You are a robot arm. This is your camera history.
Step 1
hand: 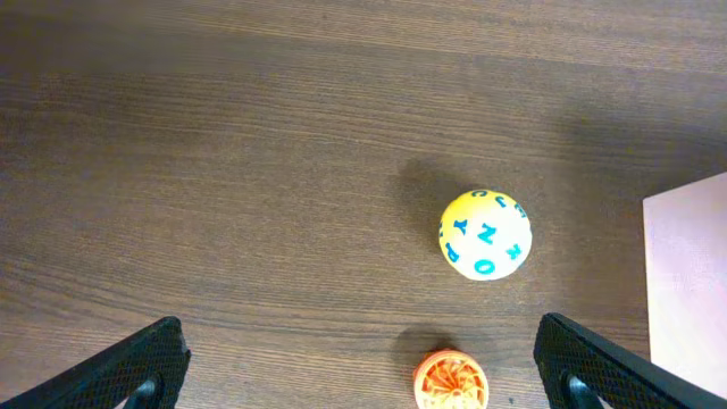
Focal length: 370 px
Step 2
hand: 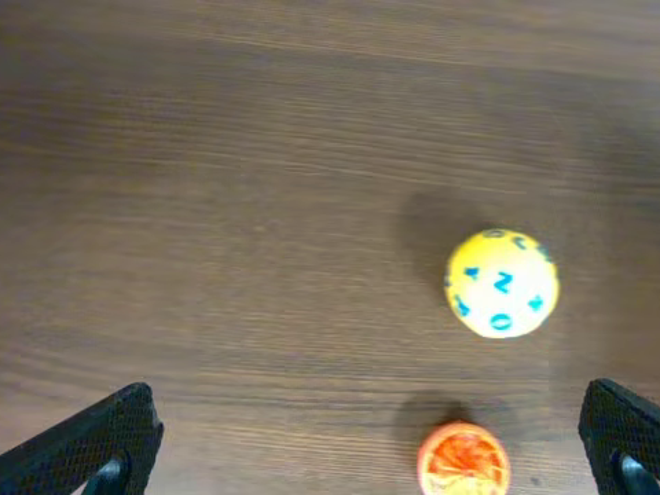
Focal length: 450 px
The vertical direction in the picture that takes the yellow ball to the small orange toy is down.
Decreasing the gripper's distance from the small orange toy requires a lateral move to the right.
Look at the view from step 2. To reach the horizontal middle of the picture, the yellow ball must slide left.
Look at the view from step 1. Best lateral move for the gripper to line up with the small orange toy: right.
